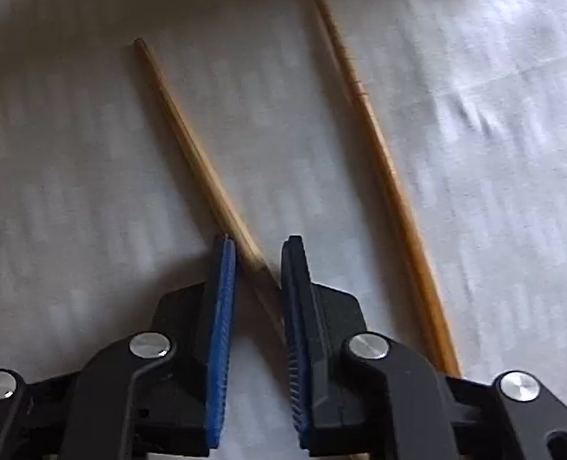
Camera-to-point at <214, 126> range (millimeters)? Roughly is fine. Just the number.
134
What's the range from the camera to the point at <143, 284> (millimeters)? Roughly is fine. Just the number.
129
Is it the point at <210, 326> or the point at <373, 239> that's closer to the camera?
point at <210, 326>
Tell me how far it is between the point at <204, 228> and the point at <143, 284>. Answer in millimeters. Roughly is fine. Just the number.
23
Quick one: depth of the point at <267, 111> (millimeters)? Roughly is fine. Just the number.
137
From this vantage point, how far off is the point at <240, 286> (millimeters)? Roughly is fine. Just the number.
133
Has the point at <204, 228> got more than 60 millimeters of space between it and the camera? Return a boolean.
True
